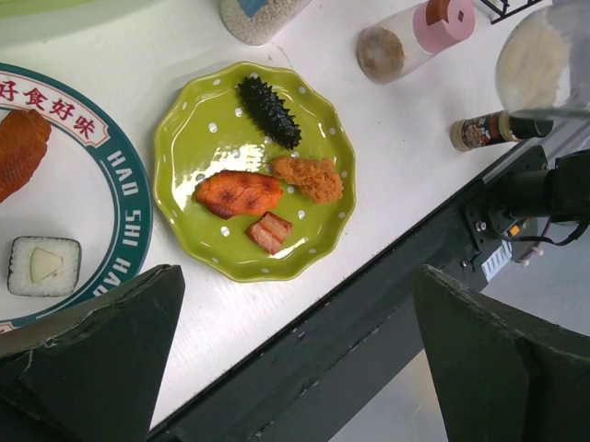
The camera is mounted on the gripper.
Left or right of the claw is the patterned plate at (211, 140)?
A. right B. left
B. left
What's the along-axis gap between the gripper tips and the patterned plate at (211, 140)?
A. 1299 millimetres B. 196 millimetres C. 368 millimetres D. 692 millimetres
B. 196 millimetres
